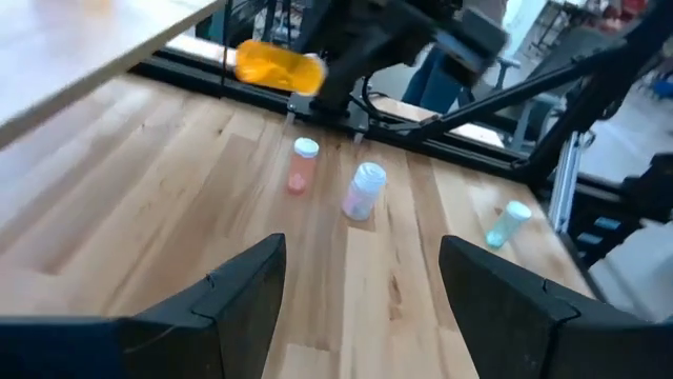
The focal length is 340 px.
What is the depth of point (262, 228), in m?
0.34
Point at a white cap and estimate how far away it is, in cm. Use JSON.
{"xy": [519, 212], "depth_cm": 38.9}
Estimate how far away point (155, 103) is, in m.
0.45
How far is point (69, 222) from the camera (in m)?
0.28
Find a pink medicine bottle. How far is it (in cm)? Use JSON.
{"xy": [305, 156], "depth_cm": 36.2}
